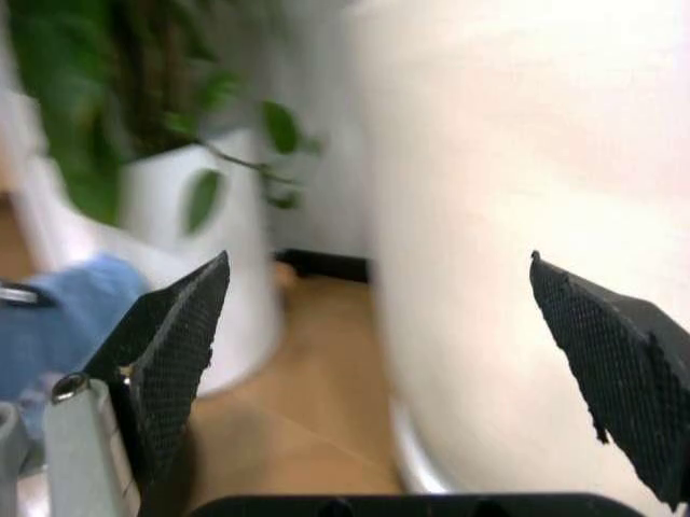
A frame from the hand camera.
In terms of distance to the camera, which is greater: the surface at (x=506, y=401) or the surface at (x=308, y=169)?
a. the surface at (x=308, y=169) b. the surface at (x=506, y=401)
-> a
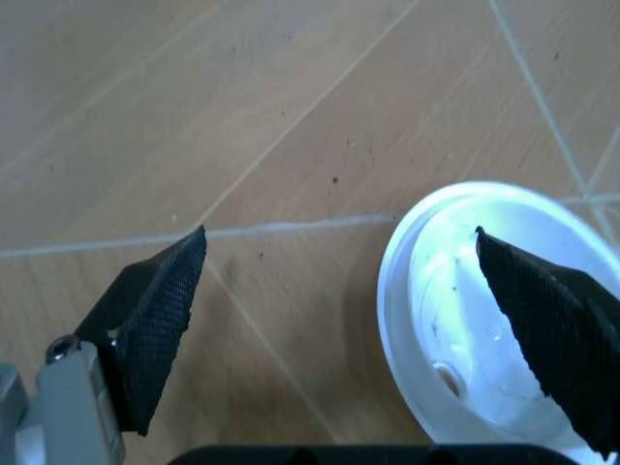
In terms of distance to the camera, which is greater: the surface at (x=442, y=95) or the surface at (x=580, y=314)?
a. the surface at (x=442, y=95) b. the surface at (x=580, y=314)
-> a
